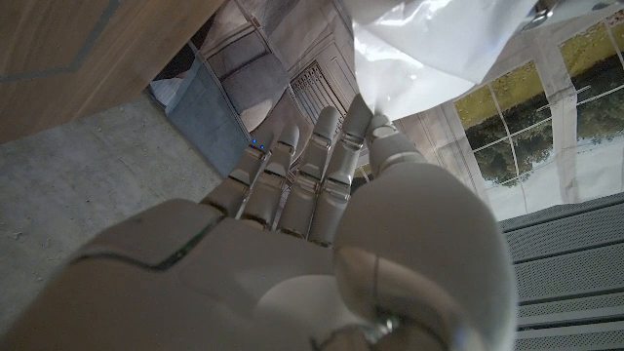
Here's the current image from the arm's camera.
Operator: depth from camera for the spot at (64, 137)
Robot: Roughly 0.481 m
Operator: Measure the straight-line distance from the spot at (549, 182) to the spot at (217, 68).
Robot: Roughly 0.905 m
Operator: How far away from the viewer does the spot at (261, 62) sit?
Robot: Roughly 0.557 m
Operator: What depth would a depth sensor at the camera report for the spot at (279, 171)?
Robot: Roughly 0.134 m
